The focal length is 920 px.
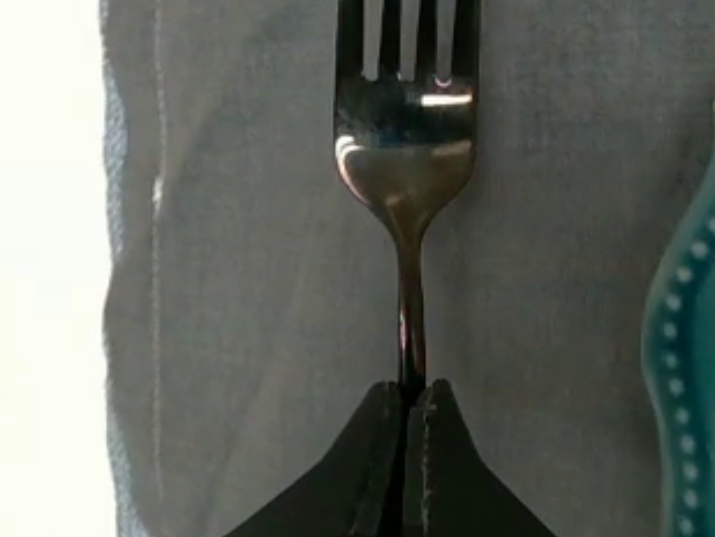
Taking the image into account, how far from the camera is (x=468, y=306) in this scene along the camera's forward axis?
6.98 inches

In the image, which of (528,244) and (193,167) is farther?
(193,167)

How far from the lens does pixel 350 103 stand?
0.156 meters

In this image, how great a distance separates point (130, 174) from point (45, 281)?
4.8cm

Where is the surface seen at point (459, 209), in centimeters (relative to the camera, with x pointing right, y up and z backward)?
(2.0, 1.1, -17.6)

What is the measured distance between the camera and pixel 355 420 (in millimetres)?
125

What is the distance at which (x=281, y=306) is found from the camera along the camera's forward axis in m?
0.202

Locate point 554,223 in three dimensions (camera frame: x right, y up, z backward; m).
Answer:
(0.036, 0.008, -0.165)

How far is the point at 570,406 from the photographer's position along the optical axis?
0.168 m

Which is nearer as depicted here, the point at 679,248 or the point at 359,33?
the point at 679,248

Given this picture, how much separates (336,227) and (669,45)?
0.076 meters

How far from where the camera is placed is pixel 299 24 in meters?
0.191

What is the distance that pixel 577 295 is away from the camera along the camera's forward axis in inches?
6.47

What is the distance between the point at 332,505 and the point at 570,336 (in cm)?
8.5

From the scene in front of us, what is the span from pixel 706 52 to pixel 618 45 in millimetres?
15

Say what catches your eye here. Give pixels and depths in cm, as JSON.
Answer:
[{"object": "silver fork", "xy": [413, 140], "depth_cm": 15.2}, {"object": "grey striped cloth", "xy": [260, 70], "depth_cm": 19.8}]

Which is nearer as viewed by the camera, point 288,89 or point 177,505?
point 288,89

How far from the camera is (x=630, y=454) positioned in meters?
0.162
